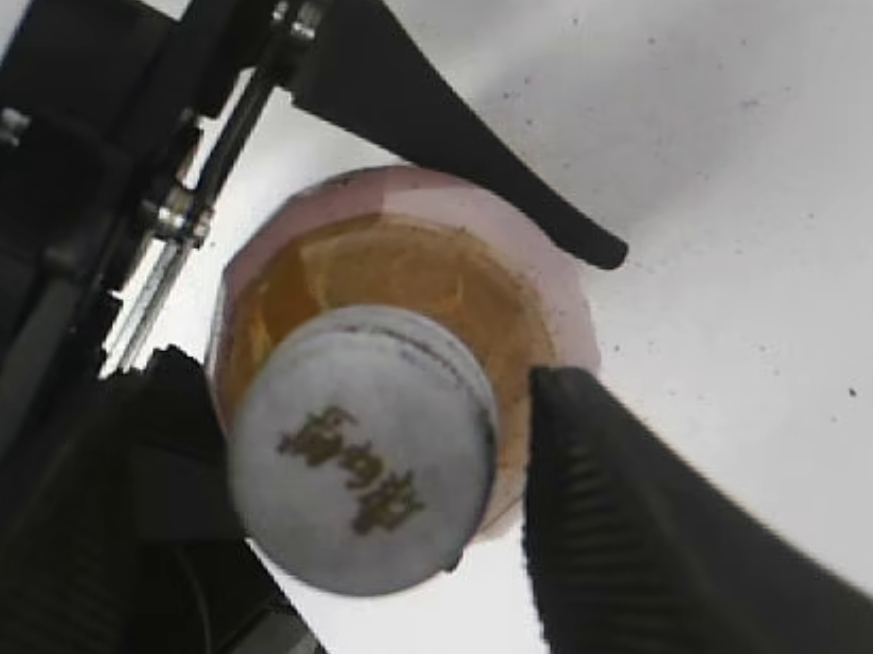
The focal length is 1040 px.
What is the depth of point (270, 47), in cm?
18.4
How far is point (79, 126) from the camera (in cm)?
15.9
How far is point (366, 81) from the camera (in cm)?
18.5
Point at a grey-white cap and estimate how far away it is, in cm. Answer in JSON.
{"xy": [364, 442], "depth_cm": 11.2}
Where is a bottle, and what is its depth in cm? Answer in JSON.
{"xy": [387, 317], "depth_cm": 12.1}
